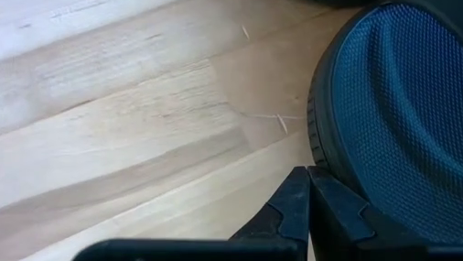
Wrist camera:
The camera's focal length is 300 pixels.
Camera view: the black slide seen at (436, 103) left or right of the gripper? right
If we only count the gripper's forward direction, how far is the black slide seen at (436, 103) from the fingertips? 0.014 m
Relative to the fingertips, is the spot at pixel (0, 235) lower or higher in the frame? lower
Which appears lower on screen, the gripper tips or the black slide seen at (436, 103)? the gripper tips
